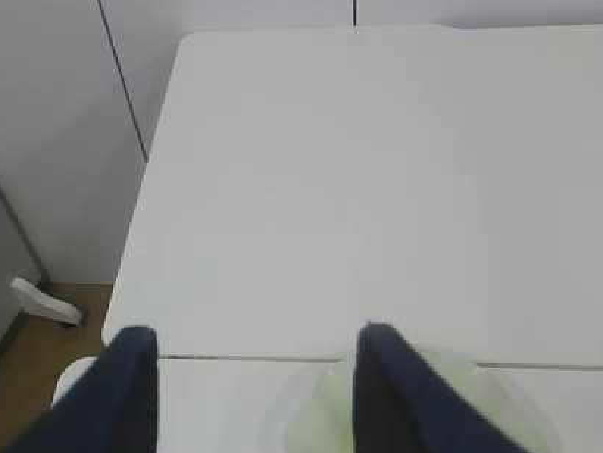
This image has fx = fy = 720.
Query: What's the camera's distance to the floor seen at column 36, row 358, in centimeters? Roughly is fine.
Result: 165 centimeters
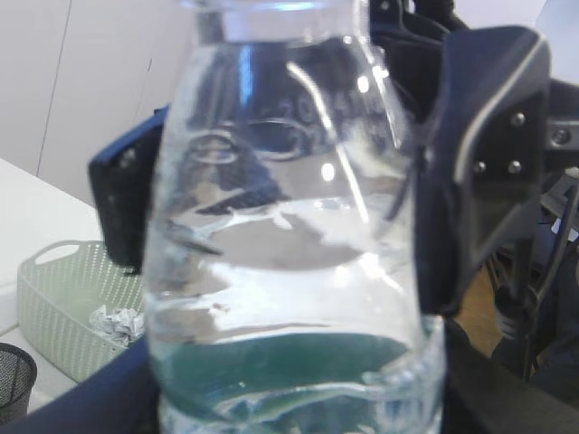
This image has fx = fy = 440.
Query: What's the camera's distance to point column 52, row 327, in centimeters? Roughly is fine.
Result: 51 centimeters
